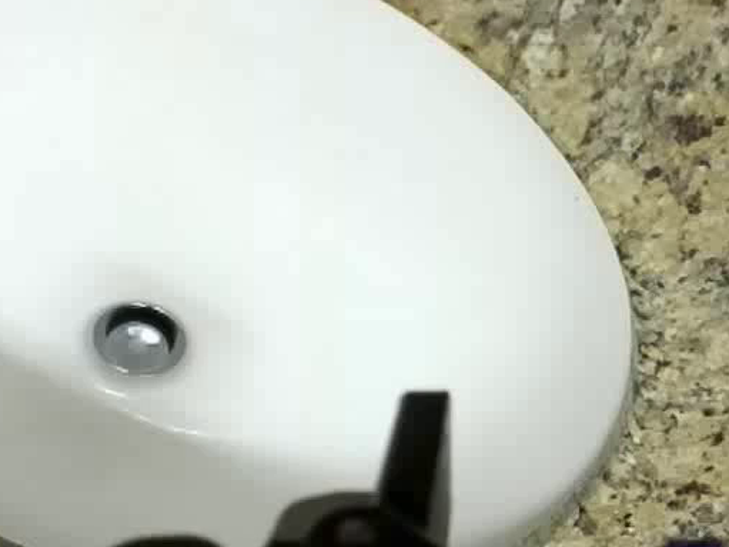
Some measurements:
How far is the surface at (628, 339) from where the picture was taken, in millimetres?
498mm.
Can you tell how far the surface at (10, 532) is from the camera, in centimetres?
56.2cm.
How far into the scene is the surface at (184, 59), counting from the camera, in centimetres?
43.0cm.
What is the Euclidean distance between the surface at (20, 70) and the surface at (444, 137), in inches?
6.5in.
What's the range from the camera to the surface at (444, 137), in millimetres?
445mm.
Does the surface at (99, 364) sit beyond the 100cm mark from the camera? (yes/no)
No.
